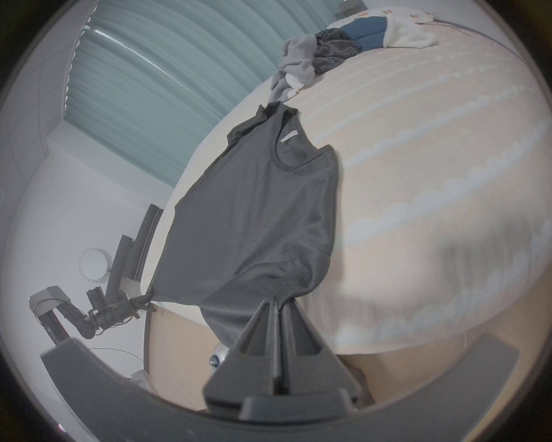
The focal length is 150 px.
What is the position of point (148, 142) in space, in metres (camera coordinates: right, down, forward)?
(-1.668, -1.022, 1.436)

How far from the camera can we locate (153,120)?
1181 mm

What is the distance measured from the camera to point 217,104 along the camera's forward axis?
1.164m

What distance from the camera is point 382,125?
0.132 meters

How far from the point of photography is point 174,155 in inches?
66.97

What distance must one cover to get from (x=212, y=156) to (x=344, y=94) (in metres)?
0.560

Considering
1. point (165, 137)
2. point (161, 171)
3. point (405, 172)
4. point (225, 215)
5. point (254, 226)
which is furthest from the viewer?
point (161, 171)

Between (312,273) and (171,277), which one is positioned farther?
(171,277)

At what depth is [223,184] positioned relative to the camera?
304 mm

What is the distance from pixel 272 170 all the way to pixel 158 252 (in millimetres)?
695

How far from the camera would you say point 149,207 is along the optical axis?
1913mm

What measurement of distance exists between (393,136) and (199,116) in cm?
177.9

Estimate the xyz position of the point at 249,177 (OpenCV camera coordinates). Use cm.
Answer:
(-4.3, -7.2, 24.0)

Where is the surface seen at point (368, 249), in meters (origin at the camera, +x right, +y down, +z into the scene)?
(0.071, 0.022, 0.102)

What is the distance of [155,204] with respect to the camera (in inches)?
79.15

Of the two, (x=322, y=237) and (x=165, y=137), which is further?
(x=165, y=137)

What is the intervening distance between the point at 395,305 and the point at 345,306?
0.037 m

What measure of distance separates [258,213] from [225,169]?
0.703 feet

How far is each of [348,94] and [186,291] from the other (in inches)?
18.56

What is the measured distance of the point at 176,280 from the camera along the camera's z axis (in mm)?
295

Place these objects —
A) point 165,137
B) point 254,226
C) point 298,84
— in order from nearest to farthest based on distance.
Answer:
1. point 254,226
2. point 298,84
3. point 165,137

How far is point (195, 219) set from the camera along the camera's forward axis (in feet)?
1.109

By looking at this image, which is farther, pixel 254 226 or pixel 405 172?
pixel 254 226
